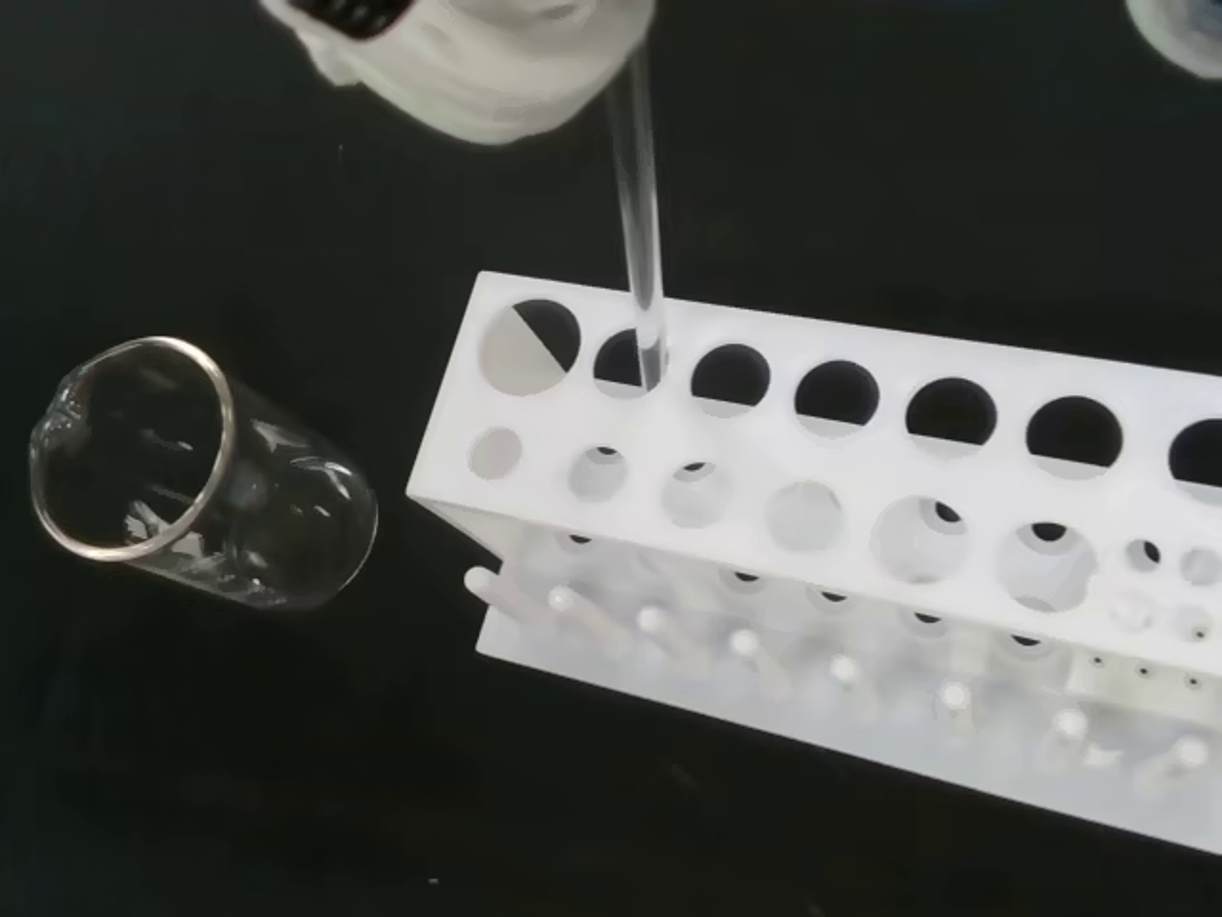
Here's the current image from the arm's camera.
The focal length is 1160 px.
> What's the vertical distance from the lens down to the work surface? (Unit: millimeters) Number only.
378
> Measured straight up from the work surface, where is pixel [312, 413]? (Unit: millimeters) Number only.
0
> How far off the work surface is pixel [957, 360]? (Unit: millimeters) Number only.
91
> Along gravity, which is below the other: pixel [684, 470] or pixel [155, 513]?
pixel [155, 513]
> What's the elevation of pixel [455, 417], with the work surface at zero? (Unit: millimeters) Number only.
87
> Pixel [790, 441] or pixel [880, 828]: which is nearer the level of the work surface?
pixel [880, 828]
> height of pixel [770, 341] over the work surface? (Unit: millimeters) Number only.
89
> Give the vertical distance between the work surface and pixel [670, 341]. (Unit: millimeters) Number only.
88
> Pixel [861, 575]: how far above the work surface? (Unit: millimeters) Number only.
91
